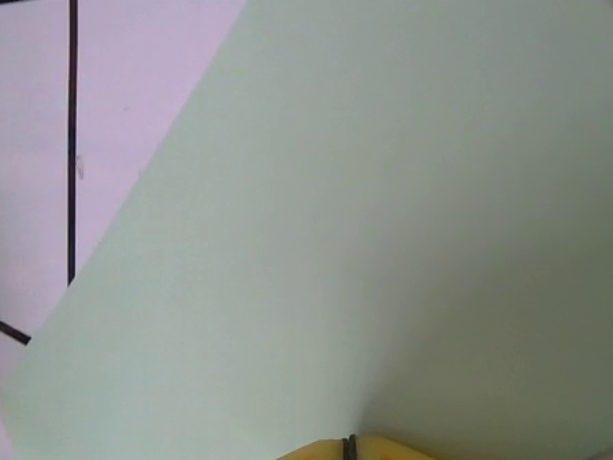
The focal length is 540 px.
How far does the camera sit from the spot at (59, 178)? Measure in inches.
5.9 inches
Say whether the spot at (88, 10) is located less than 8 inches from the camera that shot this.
yes
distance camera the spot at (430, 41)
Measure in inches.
3.2 inches
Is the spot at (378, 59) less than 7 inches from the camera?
yes
